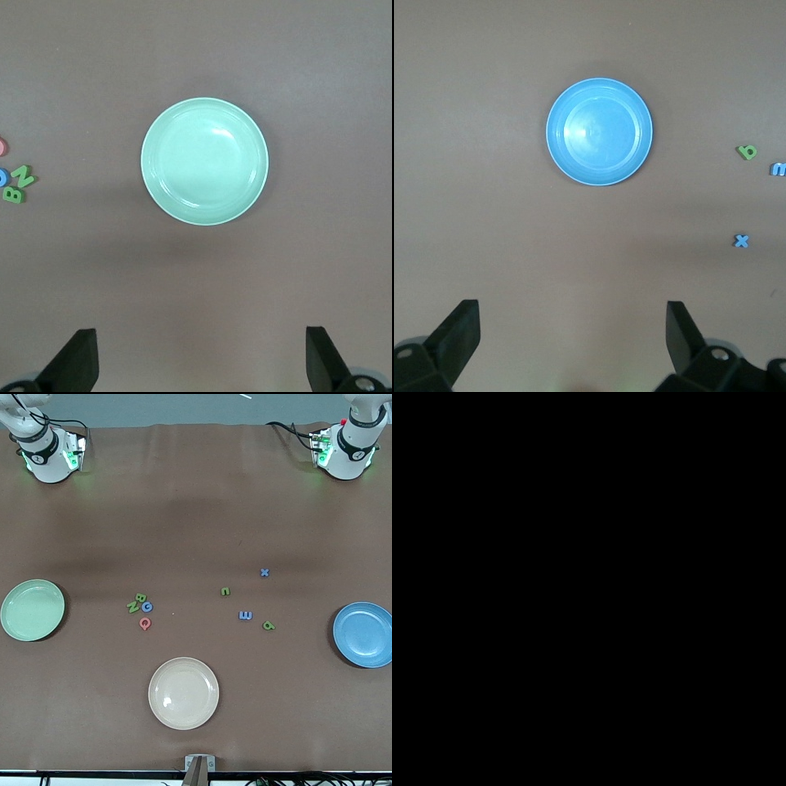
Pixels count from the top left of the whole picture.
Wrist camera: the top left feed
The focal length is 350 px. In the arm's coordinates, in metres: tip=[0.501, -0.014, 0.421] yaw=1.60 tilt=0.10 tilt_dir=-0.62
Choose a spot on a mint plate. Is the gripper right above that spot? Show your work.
Mint plate: at (204, 162)
Going straight down, the gripper lands at: (231, 192)
Offset right in the picture ≈ -0.044 m
Offset up in the picture ≈ 0.048 m
Picture right, in the arm's axes = (cos(yaw), sin(yaw)) = (cos(1.60), sin(1.60)) = (-0.029, 1.000)
Picture up, in the arm's axes = (-sin(yaw), cos(yaw)) = (-1.000, -0.029)
Move = offset right × picture right + offset up × picture up = -0.044 × (-0.029, 1.000) + 0.048 × (-1.000, -0.029) = (-0.047, -0.045) m
Goal = tip + move = (0.501, -0.014) + (-0.047, -0.045) = (0.454, -0.059) m
Distance to move = √((-0.047)² + (-0.045)²) = 0.065 m
Lined up (within 0.02 m)? 0.065 ≥ 0.02, so no
